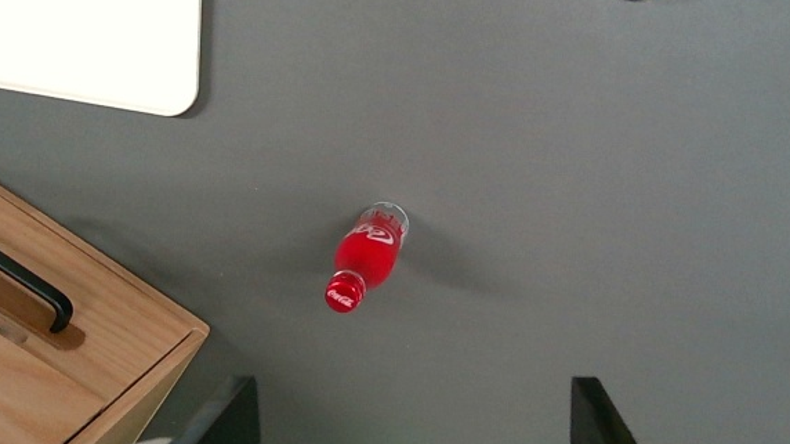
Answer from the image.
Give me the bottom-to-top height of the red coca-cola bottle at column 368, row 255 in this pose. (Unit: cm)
19.1
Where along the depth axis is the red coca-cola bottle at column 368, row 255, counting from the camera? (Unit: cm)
45.8
